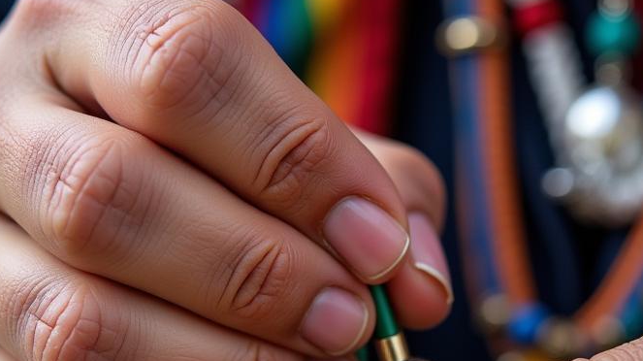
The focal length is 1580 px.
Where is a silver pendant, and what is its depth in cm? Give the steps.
Position in the image: (604, 155)
Edges: (594, 221), (616, 82)
Apparent size = sqrt((616 - 594)^2 + (221 - 82)^2) = 141 px
True size: about 3.0 cm
Depth = focal length * true size / apparent size = 1580 * 3.0 / 141 = 33.6 cm
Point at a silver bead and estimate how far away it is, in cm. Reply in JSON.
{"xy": [607, 128], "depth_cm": 33.2}
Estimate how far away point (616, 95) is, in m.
0.336
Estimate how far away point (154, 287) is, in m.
0.249
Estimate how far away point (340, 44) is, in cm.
34.4
